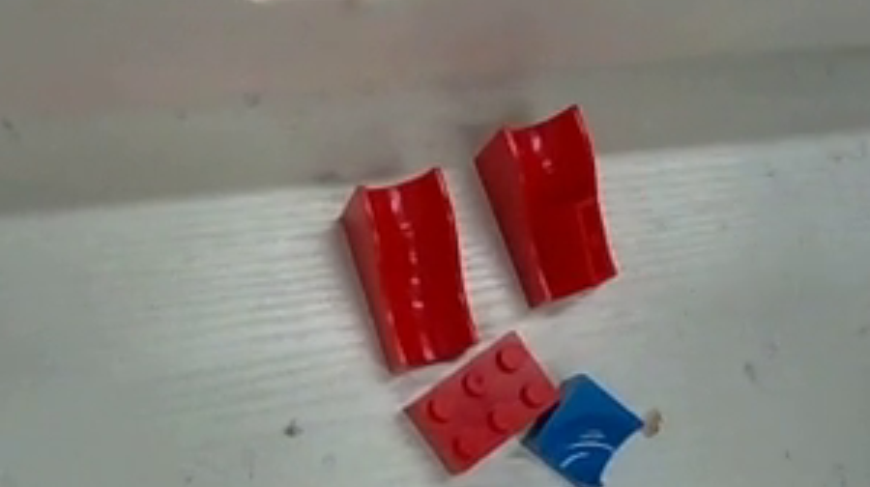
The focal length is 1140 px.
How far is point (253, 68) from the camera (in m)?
0.196
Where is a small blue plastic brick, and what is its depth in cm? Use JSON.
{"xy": [587, 430], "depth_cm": 21.3}
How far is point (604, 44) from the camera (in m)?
0.214
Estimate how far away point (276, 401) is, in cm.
20.6
